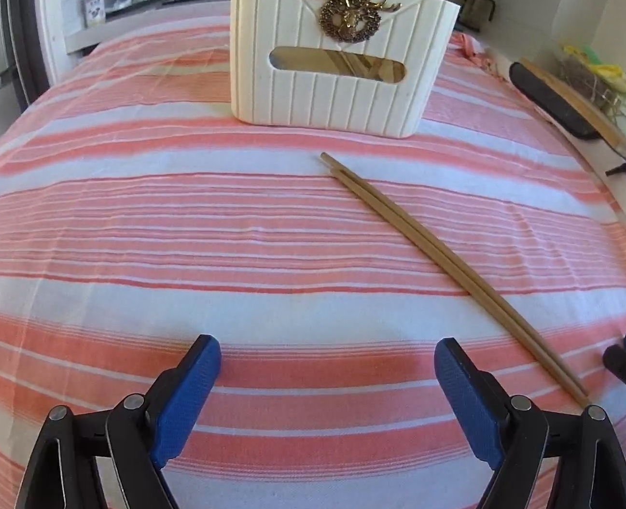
distance from camera to the spot at x=251, y=247:
148 mm
the spot at x=122, y=379 observed depth:
101 mm
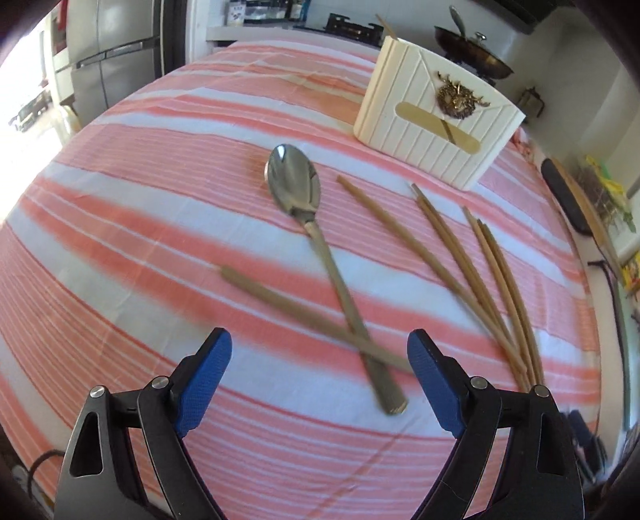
distance from camera to the spot at x=393, y=92:
184 mm
the spot at x=265, y=469 observed depth:
91 mm
